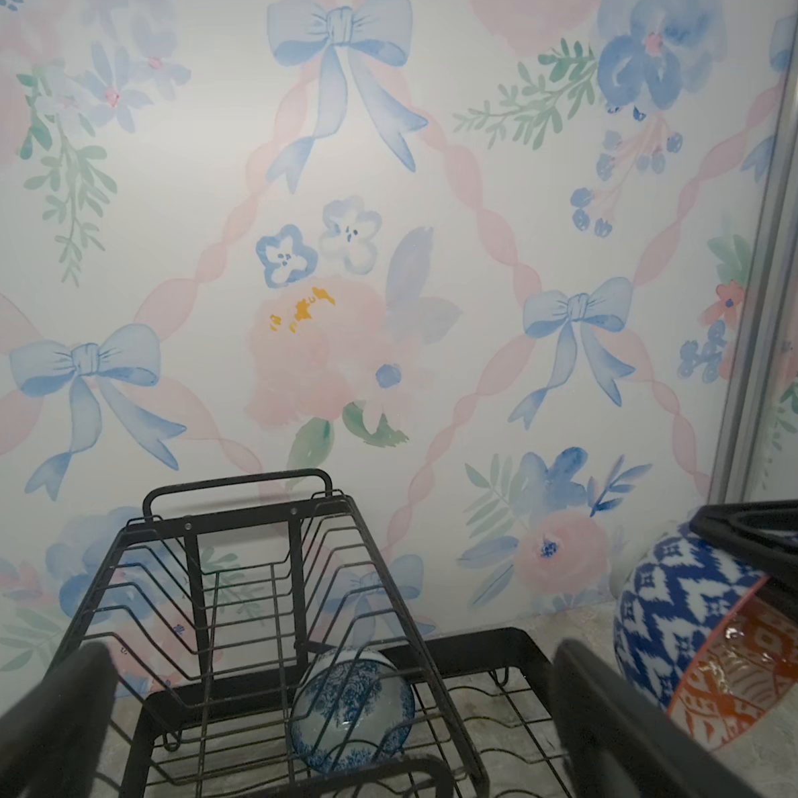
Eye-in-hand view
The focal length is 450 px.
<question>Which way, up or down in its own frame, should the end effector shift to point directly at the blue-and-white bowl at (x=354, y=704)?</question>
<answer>Down.</answer>
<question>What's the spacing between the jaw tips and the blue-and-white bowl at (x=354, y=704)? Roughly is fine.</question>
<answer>44 cm.</answer>
